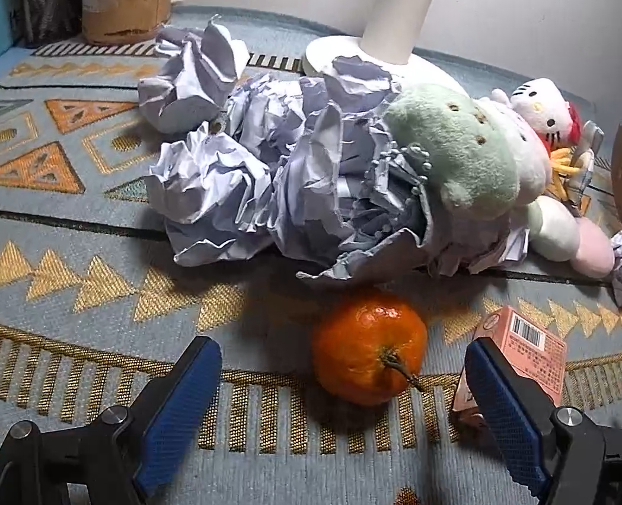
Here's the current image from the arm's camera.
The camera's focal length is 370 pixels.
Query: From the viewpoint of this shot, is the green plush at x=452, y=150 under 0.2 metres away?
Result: Yes.
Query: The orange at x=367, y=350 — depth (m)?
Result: 0.108 metres.
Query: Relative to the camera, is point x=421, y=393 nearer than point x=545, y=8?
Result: Yes.
